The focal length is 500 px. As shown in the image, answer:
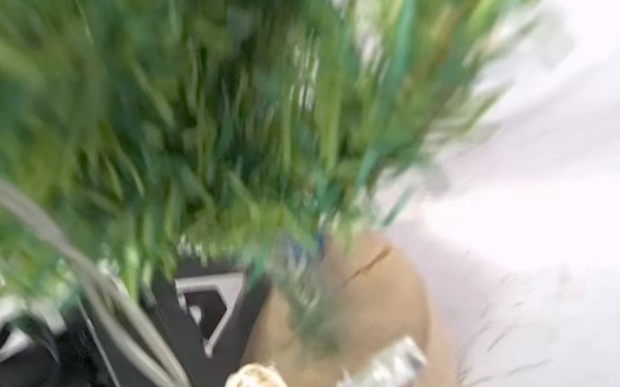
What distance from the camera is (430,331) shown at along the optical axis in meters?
0.240

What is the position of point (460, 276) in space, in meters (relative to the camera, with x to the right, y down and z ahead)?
(0.073, 0.038, 0.290)

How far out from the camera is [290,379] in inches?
9.27

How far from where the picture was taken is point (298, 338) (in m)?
0.244

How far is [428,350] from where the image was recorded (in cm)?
23.3

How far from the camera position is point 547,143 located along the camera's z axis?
0.318 m

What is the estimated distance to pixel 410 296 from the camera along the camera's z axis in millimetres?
248

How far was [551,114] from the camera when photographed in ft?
1.075

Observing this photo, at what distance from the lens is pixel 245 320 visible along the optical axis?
25.2 centimetres

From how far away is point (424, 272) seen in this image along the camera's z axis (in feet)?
0.976
